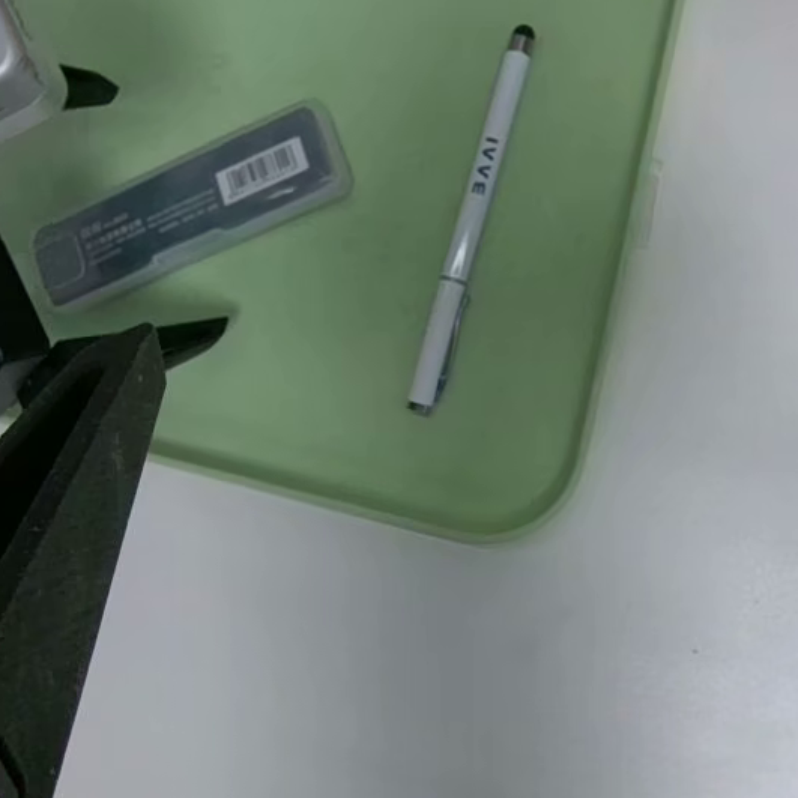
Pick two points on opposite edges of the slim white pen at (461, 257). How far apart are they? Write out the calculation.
Physical size ≈ 13.9 cm
Edges: (420, 413), (523, 25)
Apparent size = √((523 − 420)² + (413 − 25)²) = 401 px
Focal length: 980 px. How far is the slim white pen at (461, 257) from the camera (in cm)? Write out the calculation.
Depth = focal length × physical size ÷ apparent size = 980 × 13.9 ÷ 401 = 34.0 cm
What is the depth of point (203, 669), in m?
0.359
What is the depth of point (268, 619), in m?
0.354
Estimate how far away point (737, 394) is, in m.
0.321
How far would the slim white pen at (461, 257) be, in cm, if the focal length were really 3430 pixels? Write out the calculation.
Depth = focal length × physical size ÷ apparent size = 3430 × 13.9 ÷ 401 = 118.9 cm
